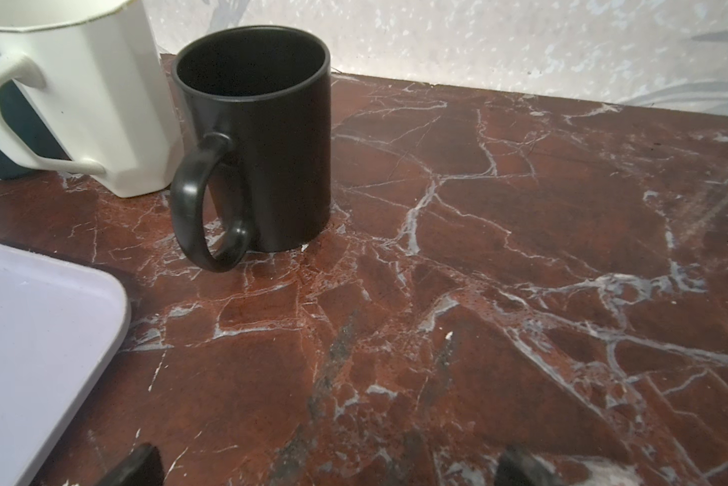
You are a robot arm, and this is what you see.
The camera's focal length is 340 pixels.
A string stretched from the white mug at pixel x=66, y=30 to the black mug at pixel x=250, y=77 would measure 9.1 centimeters.
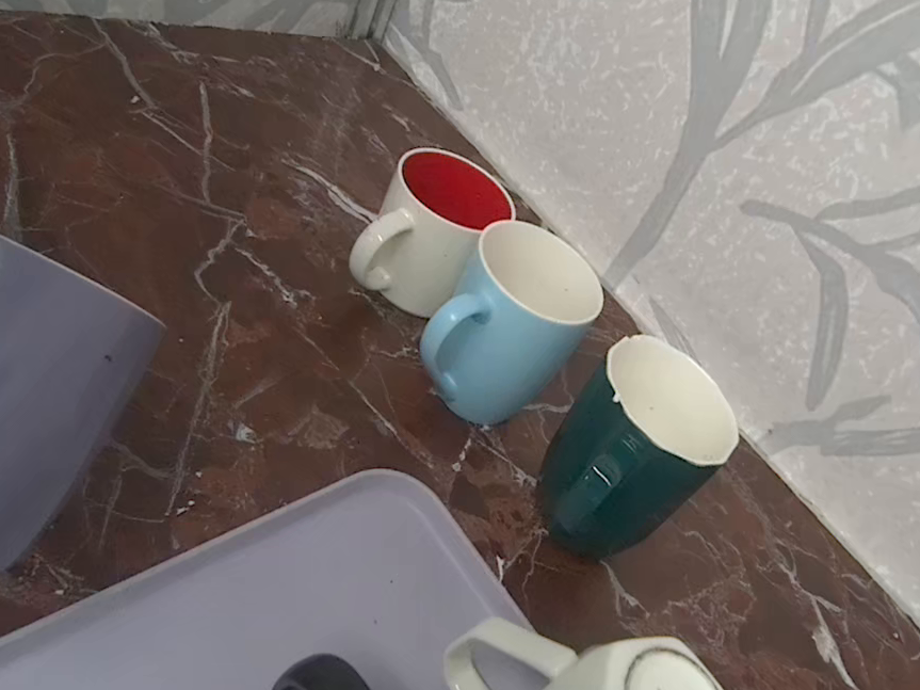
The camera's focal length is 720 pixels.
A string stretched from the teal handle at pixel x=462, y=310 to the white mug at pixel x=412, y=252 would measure 10.3 centimeters.
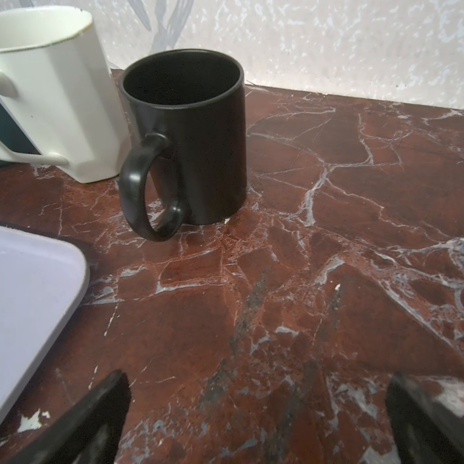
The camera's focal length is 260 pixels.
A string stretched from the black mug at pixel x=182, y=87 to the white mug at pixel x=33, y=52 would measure 9.2 centimeters.
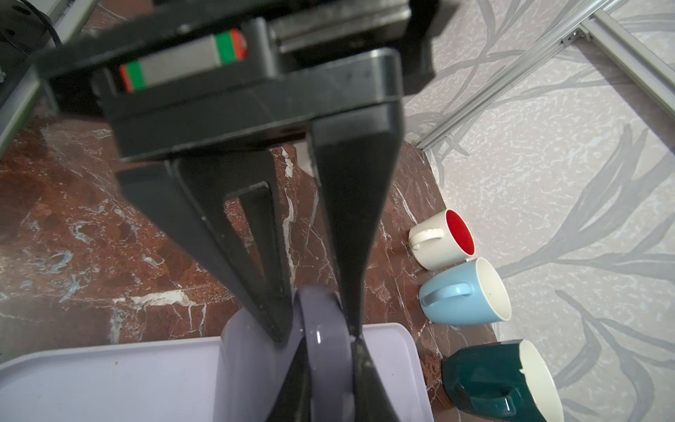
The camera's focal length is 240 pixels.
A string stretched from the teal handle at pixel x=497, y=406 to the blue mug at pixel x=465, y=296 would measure 11.1 centimeters.
